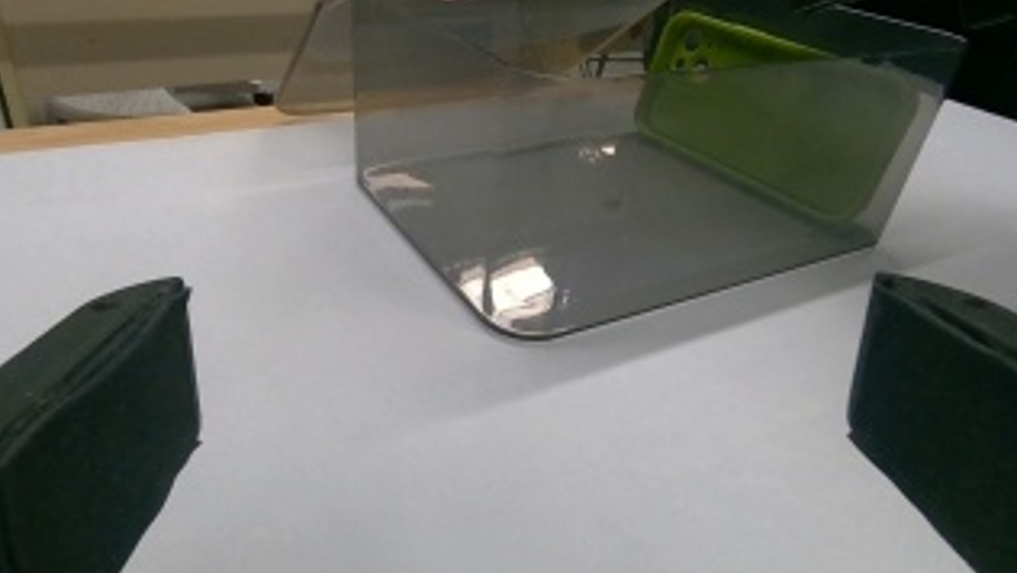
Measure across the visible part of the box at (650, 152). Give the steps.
True size ≈ 25.2 cm
Opposite edges: (358, 152), (915, 152)
Size in the image = 915 - 358 = 557 px
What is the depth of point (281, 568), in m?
0.170
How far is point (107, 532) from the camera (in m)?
0.072
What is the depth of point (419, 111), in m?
0.273
